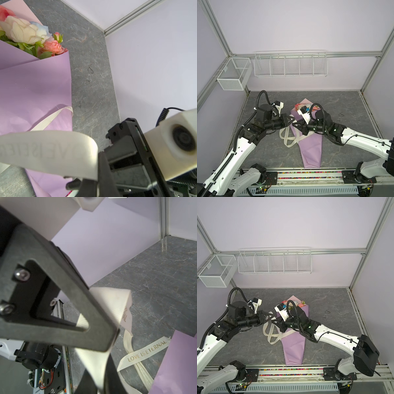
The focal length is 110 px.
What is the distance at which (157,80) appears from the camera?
700mm

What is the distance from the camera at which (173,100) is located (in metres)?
0.665

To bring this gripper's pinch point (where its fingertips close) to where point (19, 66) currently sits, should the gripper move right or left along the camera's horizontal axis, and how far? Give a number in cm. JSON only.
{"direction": "left", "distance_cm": 19.5}

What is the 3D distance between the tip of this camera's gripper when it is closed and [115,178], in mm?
35

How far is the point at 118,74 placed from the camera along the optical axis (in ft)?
2.734

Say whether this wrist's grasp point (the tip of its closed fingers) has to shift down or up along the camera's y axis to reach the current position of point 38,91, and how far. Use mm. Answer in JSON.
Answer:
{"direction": "up", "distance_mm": 68}

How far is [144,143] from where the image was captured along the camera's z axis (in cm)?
13.9

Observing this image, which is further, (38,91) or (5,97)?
(38,91)

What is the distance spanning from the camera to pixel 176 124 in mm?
98

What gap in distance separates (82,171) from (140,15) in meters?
0.880

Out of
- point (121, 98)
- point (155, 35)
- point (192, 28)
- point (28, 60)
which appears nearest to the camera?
point (28, 60)

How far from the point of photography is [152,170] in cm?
11.9

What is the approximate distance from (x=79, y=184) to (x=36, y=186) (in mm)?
285

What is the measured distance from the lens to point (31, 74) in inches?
11.76

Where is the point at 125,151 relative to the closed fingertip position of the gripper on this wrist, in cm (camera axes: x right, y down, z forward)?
(3.2, 0.5, 2.7)

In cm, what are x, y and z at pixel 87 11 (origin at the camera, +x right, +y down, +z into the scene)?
(-6.0, -46.6, 62.7)

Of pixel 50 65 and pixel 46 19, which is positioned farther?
pixel 46 19

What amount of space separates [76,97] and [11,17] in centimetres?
30.5

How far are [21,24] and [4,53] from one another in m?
0.076

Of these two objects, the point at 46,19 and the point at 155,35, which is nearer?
the point at 46,19

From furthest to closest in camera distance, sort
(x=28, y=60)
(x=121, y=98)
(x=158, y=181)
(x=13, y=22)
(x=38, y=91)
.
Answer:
(x=121, y=98)
(x=38, y=91)
(x=28, y=60)
(x=13, y=22)
(x=158, y=181)

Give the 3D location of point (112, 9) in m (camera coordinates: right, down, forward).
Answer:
(0.082, -0.500, 0.658)

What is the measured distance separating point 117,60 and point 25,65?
0.666m

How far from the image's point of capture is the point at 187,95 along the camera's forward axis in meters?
0.627

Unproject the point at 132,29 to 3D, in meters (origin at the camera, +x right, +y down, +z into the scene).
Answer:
(0.227, -0.435, 0.751)

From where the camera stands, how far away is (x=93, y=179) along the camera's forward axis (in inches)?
2.67

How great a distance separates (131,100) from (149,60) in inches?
10.72
